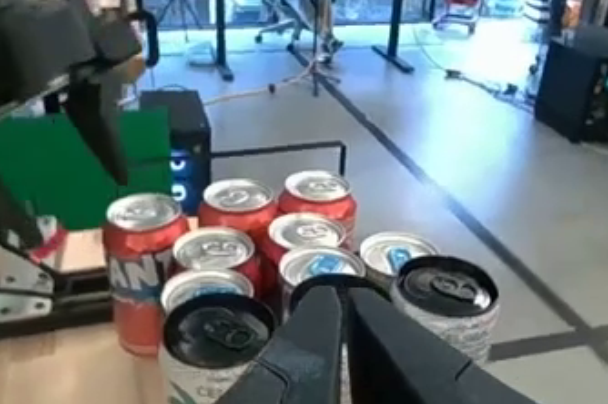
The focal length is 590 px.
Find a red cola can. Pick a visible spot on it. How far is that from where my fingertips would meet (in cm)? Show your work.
Where the fingertips would meet: pixel (355, 316), depth: about 10.9 cm
Red cola can: pixel (215, 248), depth: about 39.9 cm
Forward = object depth - fingertip depth = 39.9 - 10.9 = 29.0 cm
Right of the fingertips: about -6.6 cm
Down from the fingertips: about 0.3 cm
Distance = sqrt(forward^2 + right^2 + down^2) = sqrt(29.0^2 + (-6.6)^2 + 0.3^2) = 29.7 cm
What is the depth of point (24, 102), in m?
0.34
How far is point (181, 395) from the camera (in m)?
0.27
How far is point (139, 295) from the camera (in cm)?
44.4
